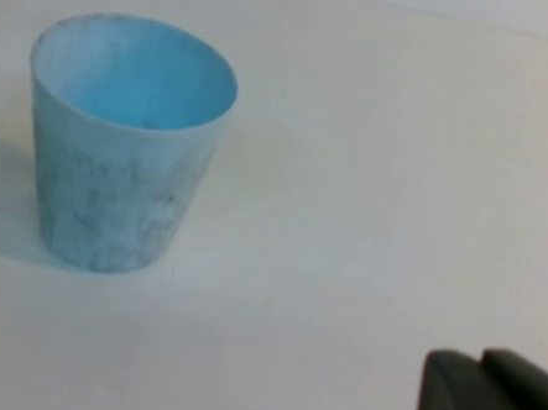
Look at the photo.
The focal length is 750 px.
- the light blue cup at (134,95) width (centimeters): 6.8
- the light blue cup at (134,95) max extent (centimeters): 10.6
- depth of the light blue cup at (134,95) (centimeters): 32.4
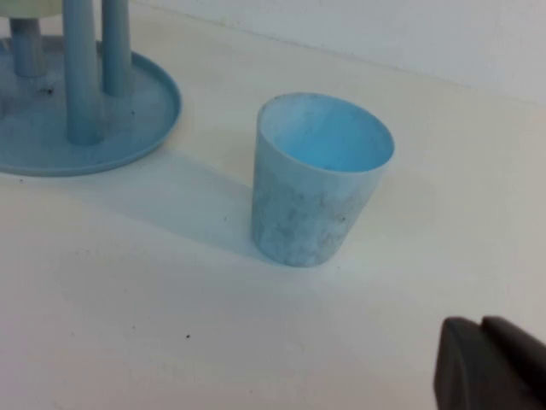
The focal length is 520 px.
- depth of the light blue cup at (325,151) (centimeters): 33.2
